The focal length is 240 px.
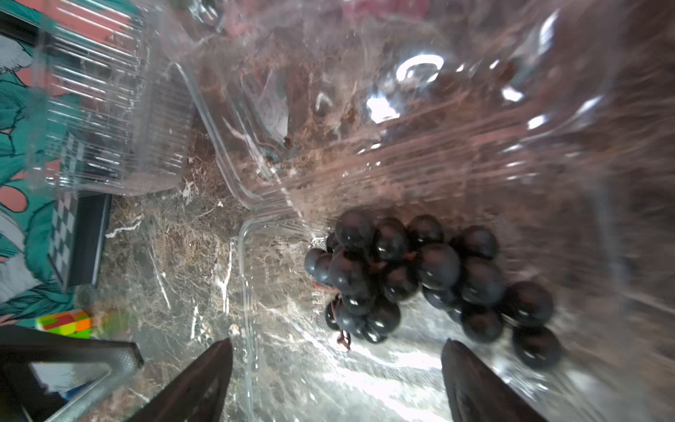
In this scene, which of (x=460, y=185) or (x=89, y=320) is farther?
(x=89, y=320)

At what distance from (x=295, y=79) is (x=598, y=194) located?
0.210 meters

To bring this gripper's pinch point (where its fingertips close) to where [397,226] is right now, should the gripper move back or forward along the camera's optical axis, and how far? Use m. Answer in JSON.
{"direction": "forward", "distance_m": 0.019}

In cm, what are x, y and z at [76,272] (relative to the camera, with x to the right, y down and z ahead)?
(-43.1, 8.5, 39.4)

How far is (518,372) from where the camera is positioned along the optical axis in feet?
0.422

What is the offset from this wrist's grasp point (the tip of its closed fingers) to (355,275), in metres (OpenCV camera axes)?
(0.010, -0.025, 0.017)

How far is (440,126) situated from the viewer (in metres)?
0.148

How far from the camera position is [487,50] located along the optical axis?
136mm

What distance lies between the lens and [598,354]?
0.113m

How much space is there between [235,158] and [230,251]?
9.0 cm

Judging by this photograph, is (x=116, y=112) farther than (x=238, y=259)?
Yes

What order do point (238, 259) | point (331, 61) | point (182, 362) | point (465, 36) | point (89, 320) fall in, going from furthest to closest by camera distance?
point (89, 320) > point (182, 362) > point (238, 259) > point (331, 61) > point (465, 36)

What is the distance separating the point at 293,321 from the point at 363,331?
90 millimetres

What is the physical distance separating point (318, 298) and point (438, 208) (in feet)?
0.366

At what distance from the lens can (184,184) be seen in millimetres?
288

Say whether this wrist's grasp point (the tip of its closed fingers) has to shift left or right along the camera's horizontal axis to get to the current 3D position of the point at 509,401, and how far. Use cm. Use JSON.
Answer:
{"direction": "right", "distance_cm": 4.7}

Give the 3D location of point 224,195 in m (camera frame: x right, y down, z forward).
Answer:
(-0.116, -0.021, 0.250)

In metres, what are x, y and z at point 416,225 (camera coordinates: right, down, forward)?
(0.042, 0.004, 0.119)

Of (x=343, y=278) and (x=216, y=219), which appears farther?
(x=216, y=219)

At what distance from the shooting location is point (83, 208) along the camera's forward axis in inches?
14.75

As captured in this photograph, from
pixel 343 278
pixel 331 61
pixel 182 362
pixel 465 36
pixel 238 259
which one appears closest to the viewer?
pixel 343 278

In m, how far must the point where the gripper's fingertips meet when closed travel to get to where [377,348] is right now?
0.086

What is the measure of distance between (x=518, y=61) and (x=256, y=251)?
228 millimetres

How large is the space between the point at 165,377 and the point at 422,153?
0.393 m

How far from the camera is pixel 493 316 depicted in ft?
0.348

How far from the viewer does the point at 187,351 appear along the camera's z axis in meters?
0.282

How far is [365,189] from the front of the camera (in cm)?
17.2
